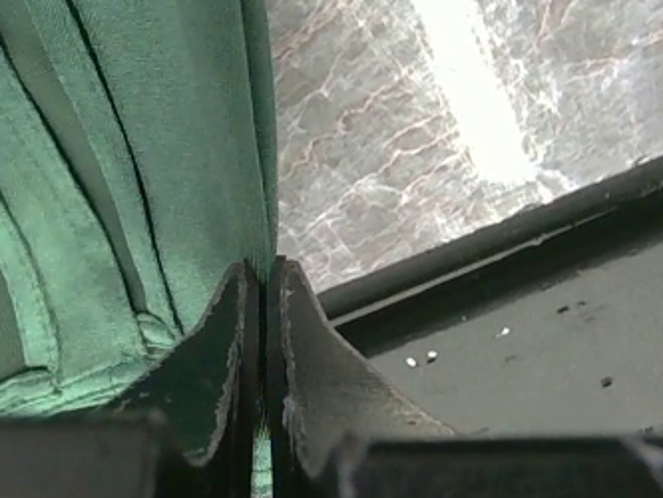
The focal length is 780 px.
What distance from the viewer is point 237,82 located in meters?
0.168

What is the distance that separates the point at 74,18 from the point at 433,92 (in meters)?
0.081

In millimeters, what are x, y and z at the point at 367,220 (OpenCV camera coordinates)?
(8, -7, 192)

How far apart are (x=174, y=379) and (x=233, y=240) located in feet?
0.318

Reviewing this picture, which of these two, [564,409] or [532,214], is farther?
[564,409]

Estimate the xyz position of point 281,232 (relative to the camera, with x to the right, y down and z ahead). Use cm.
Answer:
(-1.2, -0.4, 19.1)

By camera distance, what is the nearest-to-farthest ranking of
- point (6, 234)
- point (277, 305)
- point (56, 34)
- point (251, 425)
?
point (251, 425), point (277, 305), point (56, 34), point (6, 234)

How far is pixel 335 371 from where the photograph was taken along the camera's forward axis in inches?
3.82

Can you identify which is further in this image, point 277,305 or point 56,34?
point 56,34

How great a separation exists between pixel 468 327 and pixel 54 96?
0.394 feet

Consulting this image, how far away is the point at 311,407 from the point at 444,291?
0.412 feet

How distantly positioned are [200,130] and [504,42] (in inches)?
2.79

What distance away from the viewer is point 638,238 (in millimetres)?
205

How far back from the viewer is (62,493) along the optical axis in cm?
3.3

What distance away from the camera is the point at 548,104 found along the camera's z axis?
0.600ft

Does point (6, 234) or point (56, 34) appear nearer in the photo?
point (56, 34)

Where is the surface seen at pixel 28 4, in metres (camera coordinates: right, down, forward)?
(-0.064, -0.051, 0.156)

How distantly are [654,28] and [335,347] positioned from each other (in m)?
0.120

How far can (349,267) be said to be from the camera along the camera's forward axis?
198 millimetres

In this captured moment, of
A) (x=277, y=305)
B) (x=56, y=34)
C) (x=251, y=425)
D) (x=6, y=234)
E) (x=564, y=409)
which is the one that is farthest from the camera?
(x=564, y=409)

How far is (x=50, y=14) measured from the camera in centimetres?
15.8

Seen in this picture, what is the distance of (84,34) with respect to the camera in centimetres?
16.0

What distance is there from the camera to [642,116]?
0.616ft
